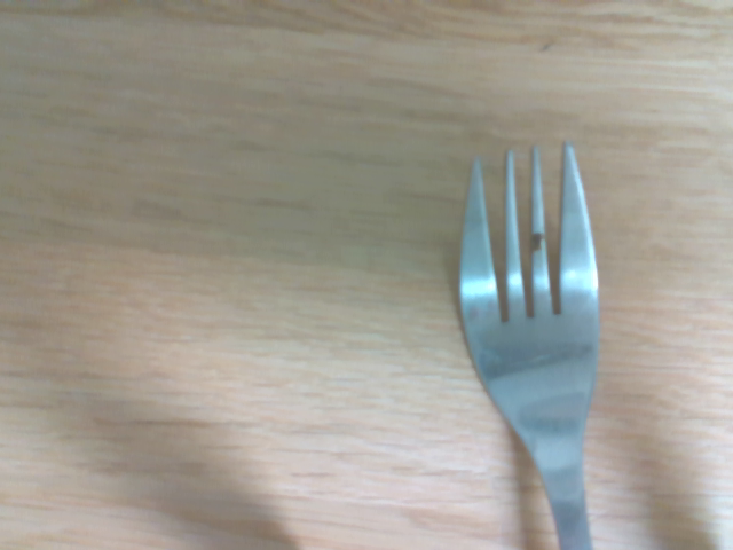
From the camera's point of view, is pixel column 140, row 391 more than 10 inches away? No.
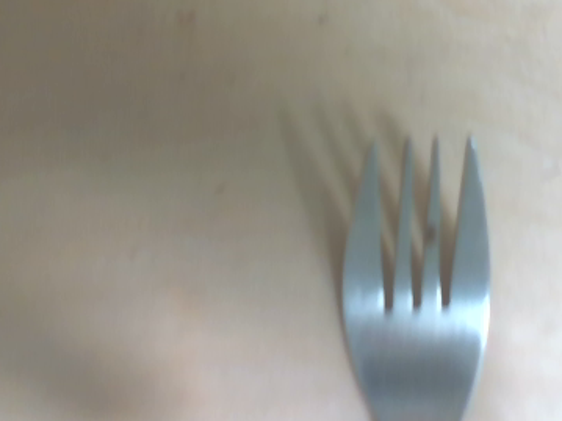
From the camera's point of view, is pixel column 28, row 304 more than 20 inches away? No.
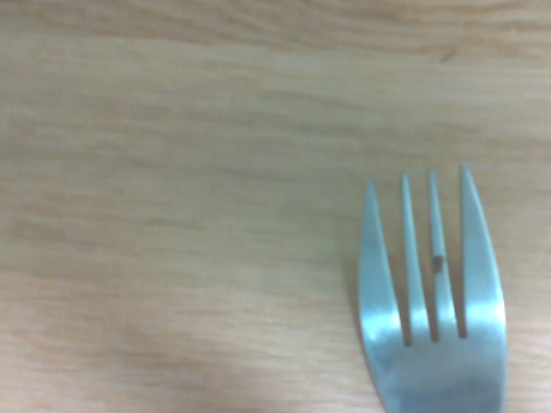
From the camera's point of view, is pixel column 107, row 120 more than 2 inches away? Yes.
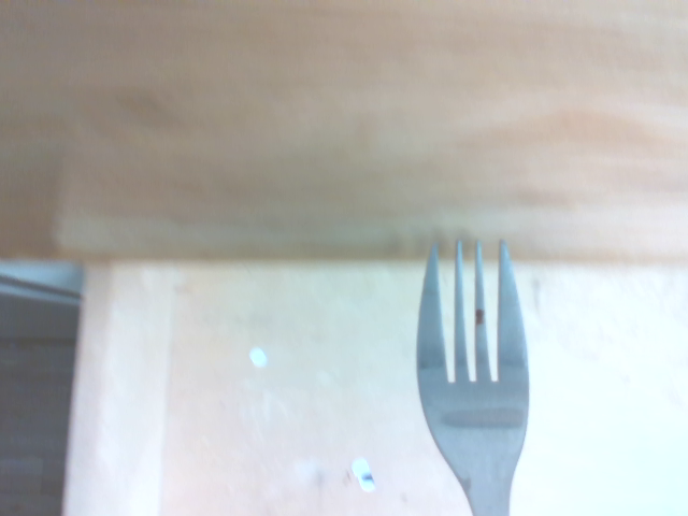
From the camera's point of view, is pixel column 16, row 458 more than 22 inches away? Yes.
